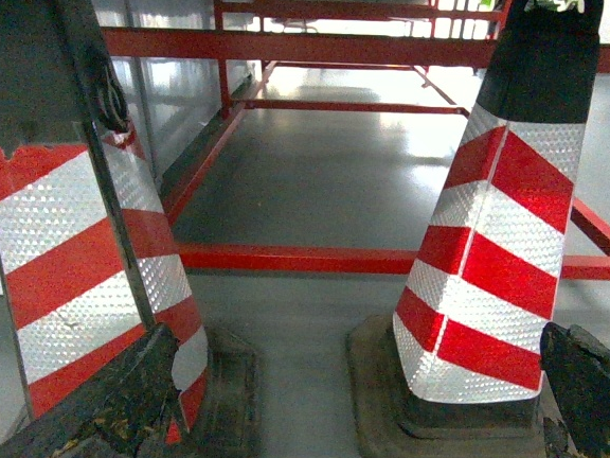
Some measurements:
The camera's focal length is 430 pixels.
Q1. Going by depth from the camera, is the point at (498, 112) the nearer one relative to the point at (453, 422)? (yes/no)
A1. yes

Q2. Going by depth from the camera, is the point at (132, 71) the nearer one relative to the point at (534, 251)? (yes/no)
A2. no

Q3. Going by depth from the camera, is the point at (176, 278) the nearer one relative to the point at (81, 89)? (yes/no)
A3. no

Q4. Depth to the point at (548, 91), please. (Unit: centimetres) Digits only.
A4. 45.8

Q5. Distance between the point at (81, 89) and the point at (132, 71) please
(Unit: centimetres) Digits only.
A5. 89.2

